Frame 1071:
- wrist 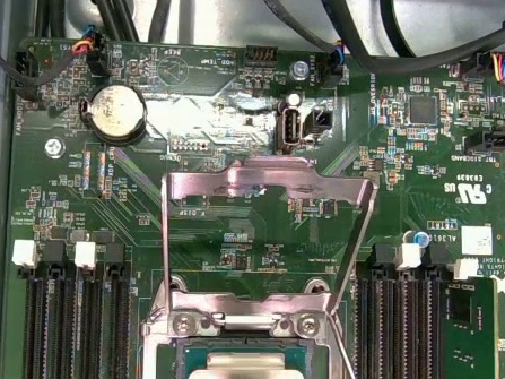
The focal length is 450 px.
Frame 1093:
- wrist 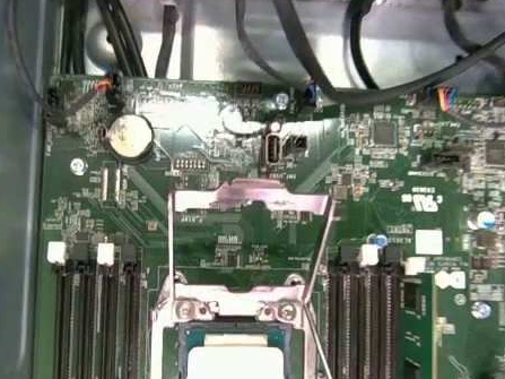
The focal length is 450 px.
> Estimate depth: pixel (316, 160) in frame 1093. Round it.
about 22 centimetres
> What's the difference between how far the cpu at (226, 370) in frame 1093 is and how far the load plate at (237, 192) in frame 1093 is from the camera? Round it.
about 3 centimetres
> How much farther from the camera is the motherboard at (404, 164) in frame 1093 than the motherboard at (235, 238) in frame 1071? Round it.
5 centimetres
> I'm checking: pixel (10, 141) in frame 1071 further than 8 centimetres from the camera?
yes
